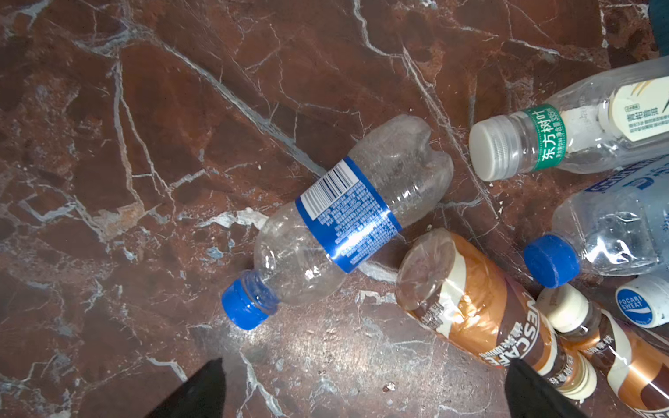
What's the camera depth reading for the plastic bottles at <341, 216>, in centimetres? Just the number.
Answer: 16.2
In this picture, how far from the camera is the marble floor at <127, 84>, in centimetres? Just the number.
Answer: 21.5
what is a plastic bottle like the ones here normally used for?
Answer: Holding drinks
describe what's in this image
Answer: Several plastic drink bottles with caps and labels lie on a reddish-brown marble-patterned surface, with dark gripper tips at the bottom edge.
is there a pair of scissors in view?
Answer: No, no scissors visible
